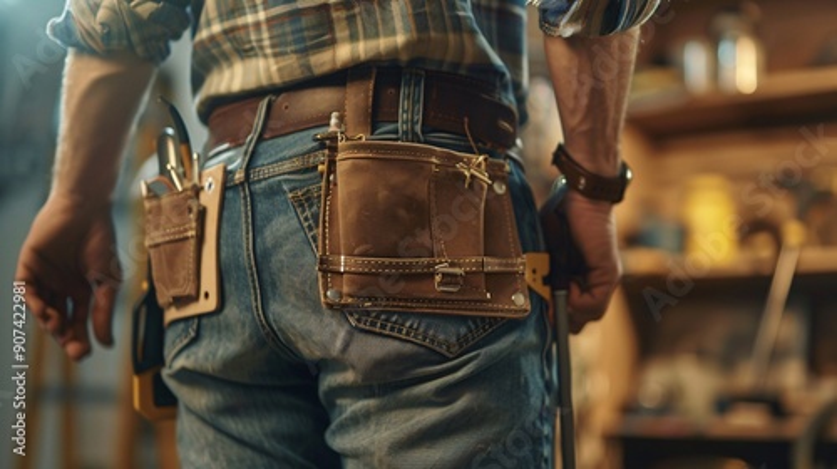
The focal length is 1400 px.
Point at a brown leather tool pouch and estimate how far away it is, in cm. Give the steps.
Location: (419, 231)
Opposite edges: (323, 198), (524, 268)
Size in the image = sqrt((524 - 323)**2 + (268 - 198)**2) = 213 px
Real size ~ 21.9 cm
Distance = focal length * real size / size in the image = 1400 * 21.9 / 213 = 143.9 cm
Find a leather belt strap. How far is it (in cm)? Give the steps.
Location: (385, 108)
Opposite edges: (211, 114), (509, 108)
Size in the image = sqrt((509 - 211)**2 + (114 - 108)**2) = 298 px
Real size ~ 31.9 cm
Distance = focal length * real size / size in the image = 1400 * 31.9 / 298 = 149.9 cm
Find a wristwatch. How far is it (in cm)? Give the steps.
Location: (591, 180)
Opposite edges: (553, 161), (623, 193)
Size in the image = sqrt((623 - 553)**2 + (193 - 161)**2) = 77 px
Real size ~ 8.7 cm
Distance = focal length * real size / size in the image = 1400 * 8.7 / 77 = 158.2 cm
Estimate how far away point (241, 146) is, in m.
1.53
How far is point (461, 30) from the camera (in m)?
1.47
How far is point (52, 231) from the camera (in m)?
1.73
